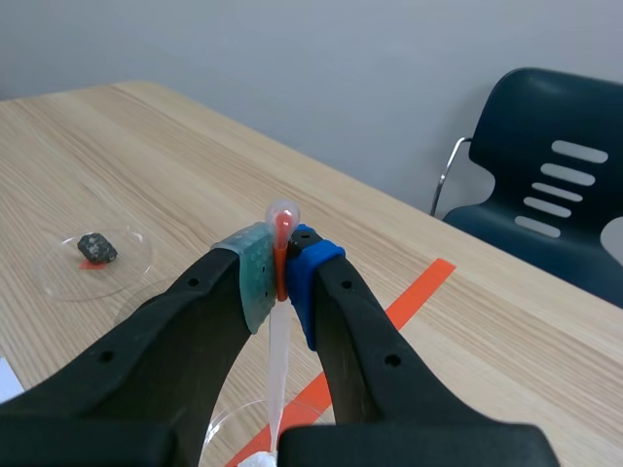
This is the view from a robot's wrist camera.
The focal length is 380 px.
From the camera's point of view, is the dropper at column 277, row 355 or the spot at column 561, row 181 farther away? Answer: the spot at column 561, row 181
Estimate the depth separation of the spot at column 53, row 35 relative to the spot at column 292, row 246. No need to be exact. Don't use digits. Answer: ninety centimetres
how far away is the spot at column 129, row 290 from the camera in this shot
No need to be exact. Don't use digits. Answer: thirty-one centimetres
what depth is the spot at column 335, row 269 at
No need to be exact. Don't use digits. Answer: ten centimetres
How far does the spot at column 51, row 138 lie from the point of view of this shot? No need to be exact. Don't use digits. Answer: fifty-one centimetres
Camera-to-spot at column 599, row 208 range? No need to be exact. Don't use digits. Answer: eighty-six centimetres
